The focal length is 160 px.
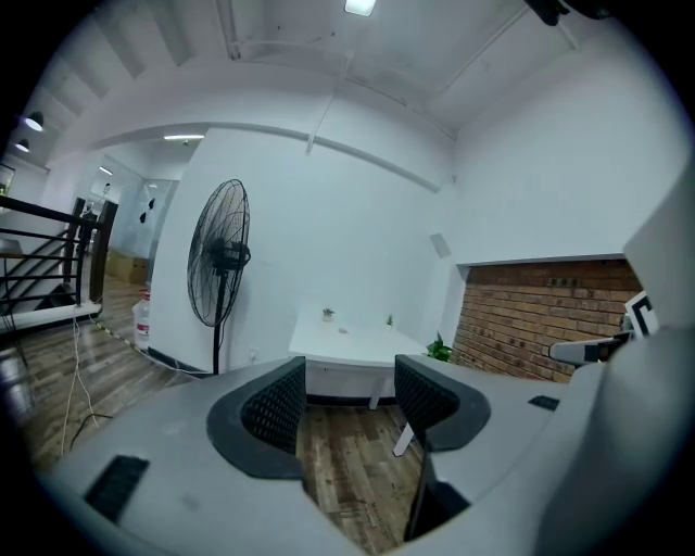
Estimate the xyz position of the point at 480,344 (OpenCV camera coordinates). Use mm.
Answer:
(972, 504, 989)

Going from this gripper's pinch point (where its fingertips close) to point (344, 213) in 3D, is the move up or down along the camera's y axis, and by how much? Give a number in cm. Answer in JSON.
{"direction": "up", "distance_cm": 54.2}

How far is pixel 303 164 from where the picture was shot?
1105 mm

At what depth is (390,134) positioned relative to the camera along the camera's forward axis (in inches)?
47.81

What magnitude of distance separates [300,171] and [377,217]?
2.322 feet

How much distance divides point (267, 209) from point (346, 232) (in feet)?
1.990

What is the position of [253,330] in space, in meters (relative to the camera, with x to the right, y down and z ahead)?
(-0.688, 0.377, 1.035)

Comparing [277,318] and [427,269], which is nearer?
[277,318]

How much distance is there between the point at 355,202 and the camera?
1.213 metres

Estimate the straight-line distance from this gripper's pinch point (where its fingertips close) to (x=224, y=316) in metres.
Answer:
1.034

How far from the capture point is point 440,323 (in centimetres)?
122.8

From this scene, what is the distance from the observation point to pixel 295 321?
3.644ft

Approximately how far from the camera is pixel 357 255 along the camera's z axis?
48.05 inches

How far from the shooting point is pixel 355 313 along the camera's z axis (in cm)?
121.8

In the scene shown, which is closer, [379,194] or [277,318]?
[277,318]

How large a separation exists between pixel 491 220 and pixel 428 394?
144.5 cm

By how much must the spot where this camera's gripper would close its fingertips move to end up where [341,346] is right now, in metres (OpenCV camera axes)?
(-0.048, 0.255, 0.585)

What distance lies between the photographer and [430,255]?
138.2 centimetres

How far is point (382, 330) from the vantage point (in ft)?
3.866

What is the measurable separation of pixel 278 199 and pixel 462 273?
1.604 m

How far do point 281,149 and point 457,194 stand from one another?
1.583 metres

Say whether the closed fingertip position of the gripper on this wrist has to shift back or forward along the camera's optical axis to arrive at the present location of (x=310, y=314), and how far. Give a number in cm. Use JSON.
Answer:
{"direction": "forward", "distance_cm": 101.0}

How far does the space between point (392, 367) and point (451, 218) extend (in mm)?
1298

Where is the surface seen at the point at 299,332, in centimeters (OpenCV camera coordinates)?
(-24.6, 26.4, 74.2)

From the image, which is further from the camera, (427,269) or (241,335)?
(427,269)
